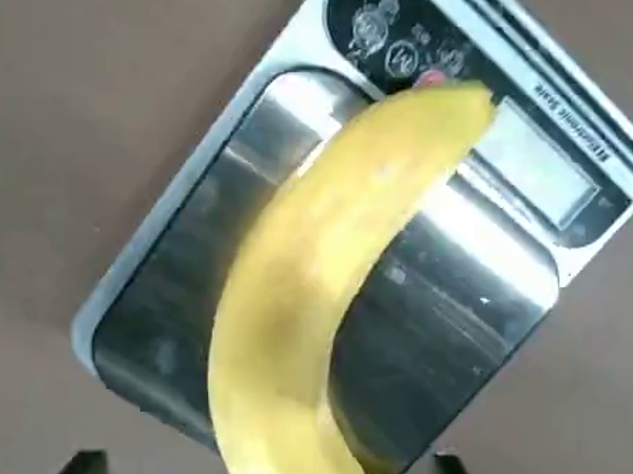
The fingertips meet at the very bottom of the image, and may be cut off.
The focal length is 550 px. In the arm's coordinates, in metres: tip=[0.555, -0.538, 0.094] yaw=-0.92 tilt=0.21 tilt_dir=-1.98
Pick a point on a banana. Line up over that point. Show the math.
Banana: pixel (293, 306)
Spot straight below the gripper: (268, 406)
Error right in the picture ≈ 0.009 m
Error up in the picture ≈ 0.035 m
Picture right, in the arm's axes = (cos(yaw), sin(yaw)) = (cos(-0.92), sin(-0.92)) = (0.606, -0.796)
Picture up, in the arm's axes = (-sin(yaw), cos(yaw)) = (0.796, 0.606)
Move = error right × picture right + error up × picture up = 0.009 × (0.606, -0.796) + 0.035 × (0.796, 0.606) = (0.033, 0.014) m
Target = tip + move = (0.555, -0.538) + (0.033, 0.014) = (0.588, -0.524) m
Length of the move = √(0.033² + 0.014²) = 0.036 m
Lined up already (within 0.02 m)? 0.036 ≥ 0.02, so no
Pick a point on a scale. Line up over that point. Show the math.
Scale: pixel (169, 311)
Spot straight below the gripper: (268, 406)
Error right in the picture ≈ -0.037 m
Error up in the picture ≈ 0.021 m
Picture right, in the arm's axes = (cos(yaw), sin(yaw)) = (cos(-0.92), sin(-0.92)) = (0.606, -0.796)
Picture up, in the arm's axes = (-sin(yaw), cos(yaw)) = (0.796, 0.606)
Move = error right × picture right + error up × picture up = -0.037 × (0.606, -0.796) + 0.021 × (0.796, 0.606) = (-0.006, 0.042) m
Target = tip + move = (0.555, -0.538) + (-0.006, 0.042) = (0.549, -0.496) m
Length of the move = √((-0.006)² + 0.042²) = 0.042 m
Lined up already (within 0.02 m)? 0.042 ≥ 0.02, so no
